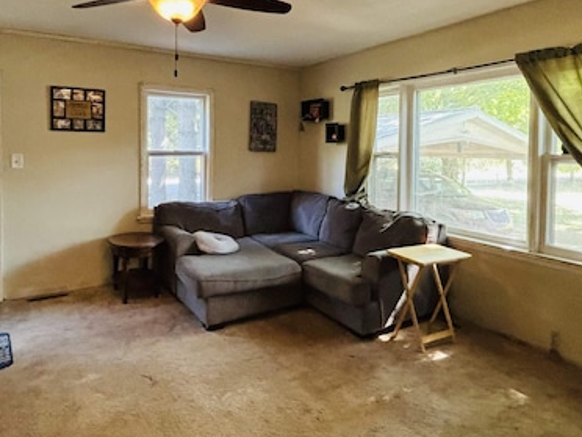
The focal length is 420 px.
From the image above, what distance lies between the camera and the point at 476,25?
3.11 meters

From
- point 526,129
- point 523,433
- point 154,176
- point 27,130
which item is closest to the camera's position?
point 523,433

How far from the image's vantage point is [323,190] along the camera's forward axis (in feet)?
16.4

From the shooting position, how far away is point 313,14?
3051 mm

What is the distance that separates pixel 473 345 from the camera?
10.4 ft

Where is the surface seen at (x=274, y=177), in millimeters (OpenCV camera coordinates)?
(-212, -544, 5214)

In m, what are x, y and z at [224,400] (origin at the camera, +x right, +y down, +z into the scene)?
(-0.37, 0.99, 2.50)

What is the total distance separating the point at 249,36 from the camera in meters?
3.65

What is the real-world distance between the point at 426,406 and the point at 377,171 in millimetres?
2383

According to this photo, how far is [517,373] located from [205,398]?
1.92m

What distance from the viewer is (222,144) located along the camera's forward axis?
4755mm

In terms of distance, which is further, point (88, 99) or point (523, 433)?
point (88, 99)

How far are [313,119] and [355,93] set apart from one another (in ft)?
2.69

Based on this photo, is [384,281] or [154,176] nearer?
[384,281]

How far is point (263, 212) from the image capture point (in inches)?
187

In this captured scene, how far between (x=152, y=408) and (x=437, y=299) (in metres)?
2.35

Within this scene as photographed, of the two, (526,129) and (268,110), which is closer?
(526,129)

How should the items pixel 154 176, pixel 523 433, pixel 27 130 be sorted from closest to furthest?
pixel 523 433, pixel 27 130, pixel 154 176

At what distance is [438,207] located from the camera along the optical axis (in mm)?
3786

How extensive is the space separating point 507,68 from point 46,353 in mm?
3834

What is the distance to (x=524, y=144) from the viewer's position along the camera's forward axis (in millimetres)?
3026

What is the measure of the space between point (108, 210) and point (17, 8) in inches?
78.6

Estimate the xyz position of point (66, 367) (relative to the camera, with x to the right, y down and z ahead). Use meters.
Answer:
(-1.43, 0.92, 2.81)
